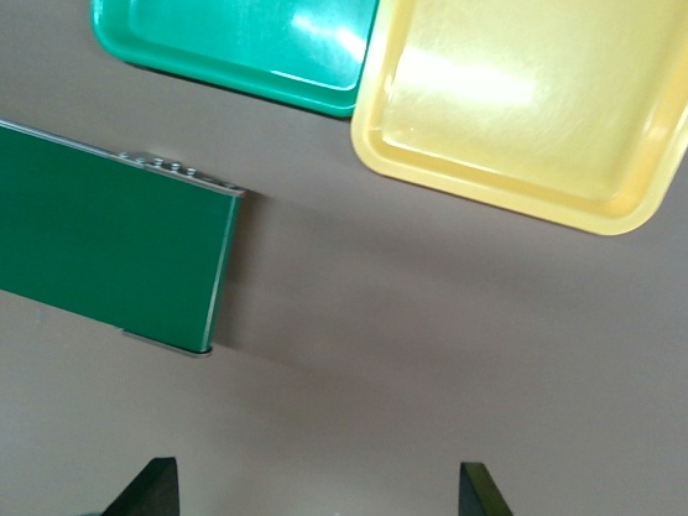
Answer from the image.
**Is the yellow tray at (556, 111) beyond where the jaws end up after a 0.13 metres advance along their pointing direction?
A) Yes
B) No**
A)

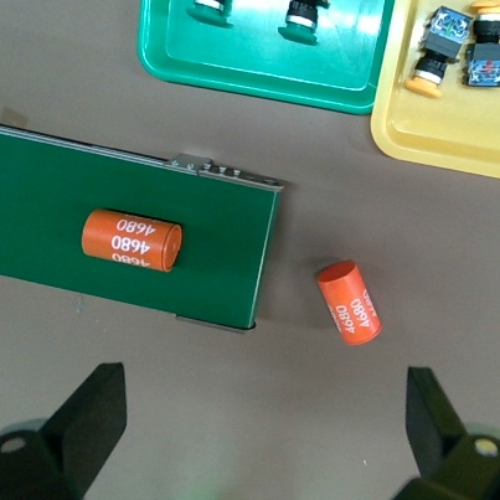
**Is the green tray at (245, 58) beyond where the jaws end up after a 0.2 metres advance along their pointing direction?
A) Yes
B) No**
A)

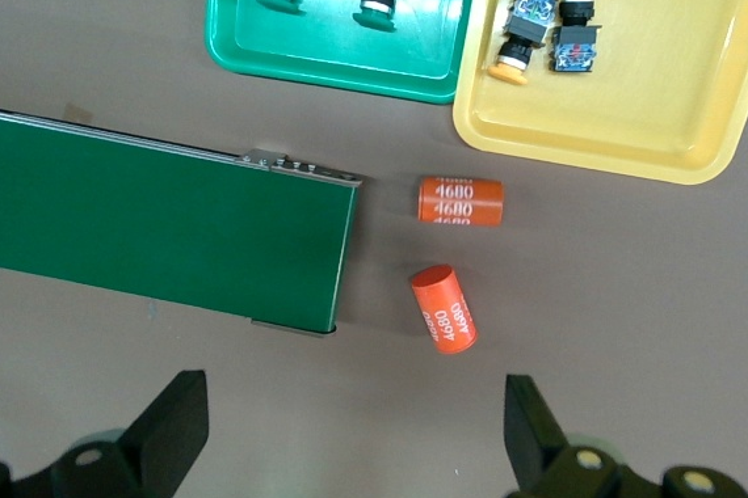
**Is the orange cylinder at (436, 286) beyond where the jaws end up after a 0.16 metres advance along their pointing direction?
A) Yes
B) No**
A)

